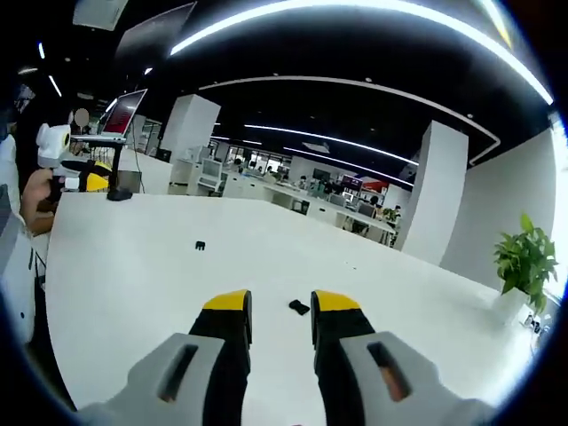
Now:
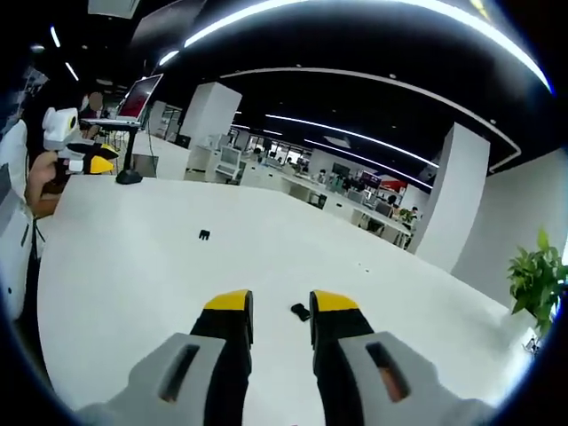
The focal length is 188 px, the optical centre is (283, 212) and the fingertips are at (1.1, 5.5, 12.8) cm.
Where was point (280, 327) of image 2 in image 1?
[279, 326]
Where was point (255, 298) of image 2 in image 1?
[252, 299]
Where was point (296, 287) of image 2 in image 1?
[291, 287]
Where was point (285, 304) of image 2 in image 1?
[282, 303]
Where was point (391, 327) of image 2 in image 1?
[386, 321]
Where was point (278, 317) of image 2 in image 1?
[277, 316]
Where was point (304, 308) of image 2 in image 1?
[301, 303]
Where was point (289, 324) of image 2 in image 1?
[289, 320]
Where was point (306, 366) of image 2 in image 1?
[307, 366]
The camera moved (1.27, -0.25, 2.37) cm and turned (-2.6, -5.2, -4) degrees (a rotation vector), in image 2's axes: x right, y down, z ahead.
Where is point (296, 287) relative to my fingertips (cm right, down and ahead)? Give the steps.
Match in image 1: (291, 287)
Lens distortion: small
Corrected for the turn = (291, 287) rotated by (2.6, 5.2, 4) degrees = (303, 279)
Parallax in y = 279 - 287 = -8 px, too small to triangulate
Depth by eye ≈ 29.2 cm
Right of the camera ≈ 2.2 cm
Down from the camera ≈ 12.4 cm
Offset = (right, down, depth) - fingertips = (2.2, 12.4, 29.2) - (1.1, 5.5, 12.8) = (1.1, 6.9, 16.4) cm
Would the fingertips close on that exact spot? no
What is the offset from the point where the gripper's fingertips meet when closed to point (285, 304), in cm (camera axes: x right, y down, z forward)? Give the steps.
Match in image 1: (282, 303)
Lens distortion: too large to triangulate
Depth by eye ≈ 24.1 cm
Right of the camera ≈ 0.2 cm
Down from the camera ≈ 13.0 cm
Offset = (right, down, depth) - fingertips = (0.2, 13.0, 24.1) - (1.1, 5.5, 12.8) = (-0.9, 7.5, 11.3) cm
Would the fingertips close on that exact spot? no
